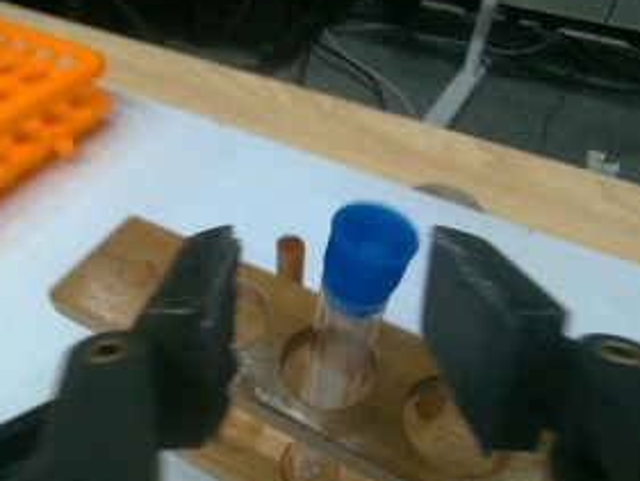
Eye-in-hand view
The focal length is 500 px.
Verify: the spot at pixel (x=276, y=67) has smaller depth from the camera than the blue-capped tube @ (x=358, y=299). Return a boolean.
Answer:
False
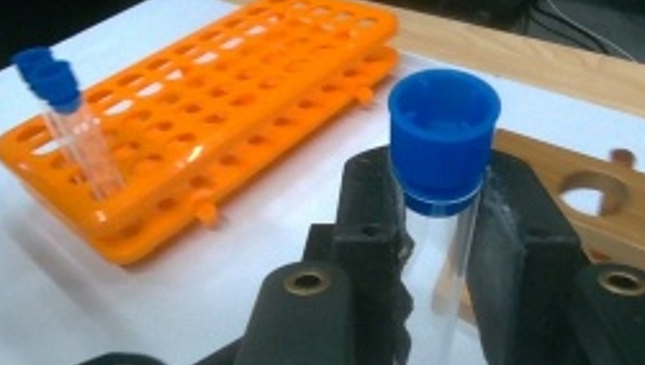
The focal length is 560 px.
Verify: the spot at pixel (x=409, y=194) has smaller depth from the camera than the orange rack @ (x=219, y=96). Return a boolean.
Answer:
True
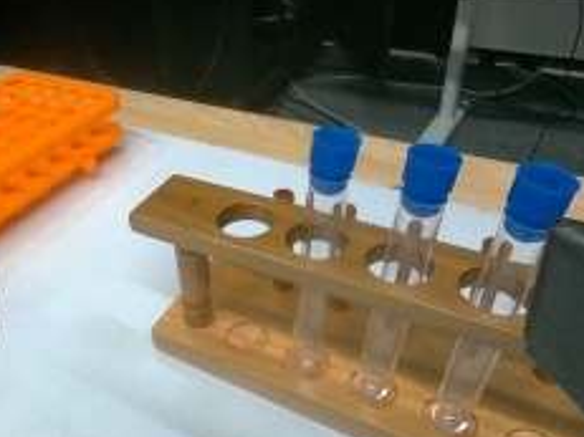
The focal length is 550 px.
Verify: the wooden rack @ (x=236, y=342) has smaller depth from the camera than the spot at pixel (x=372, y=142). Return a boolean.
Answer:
True
